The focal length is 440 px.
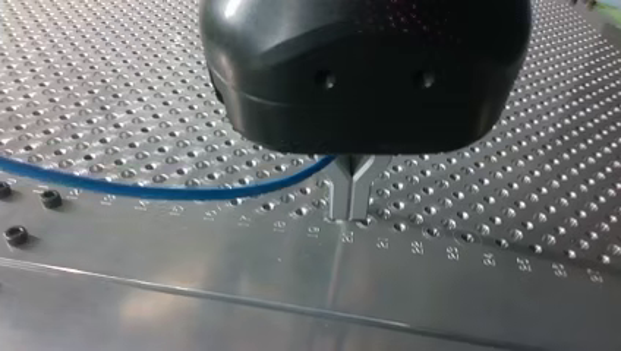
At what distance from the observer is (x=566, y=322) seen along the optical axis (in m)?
0.222

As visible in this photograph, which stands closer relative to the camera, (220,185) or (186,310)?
(186,310)

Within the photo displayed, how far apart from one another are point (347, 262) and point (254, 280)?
0.051 metres

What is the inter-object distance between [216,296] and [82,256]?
7.2cm

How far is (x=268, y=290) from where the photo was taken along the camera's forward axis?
0.219m

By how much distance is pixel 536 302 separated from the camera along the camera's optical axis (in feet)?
0.757

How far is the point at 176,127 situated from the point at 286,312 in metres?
0.175

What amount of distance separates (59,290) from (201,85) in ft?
0.711

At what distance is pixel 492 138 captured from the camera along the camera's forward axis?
357 mm

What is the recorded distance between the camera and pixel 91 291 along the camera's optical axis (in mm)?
208

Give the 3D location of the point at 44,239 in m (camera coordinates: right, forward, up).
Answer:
(-0.139, 0.230, -0.026)

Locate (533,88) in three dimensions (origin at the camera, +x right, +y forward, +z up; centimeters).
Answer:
(21.4, 43.8, 9.9)

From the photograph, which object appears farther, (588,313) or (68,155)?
(68,155)

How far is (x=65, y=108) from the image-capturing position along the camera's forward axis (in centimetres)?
32.7

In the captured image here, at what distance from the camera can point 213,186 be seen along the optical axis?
276mm

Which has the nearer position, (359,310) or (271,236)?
(359,310)

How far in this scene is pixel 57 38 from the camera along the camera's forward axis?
16.52 inches
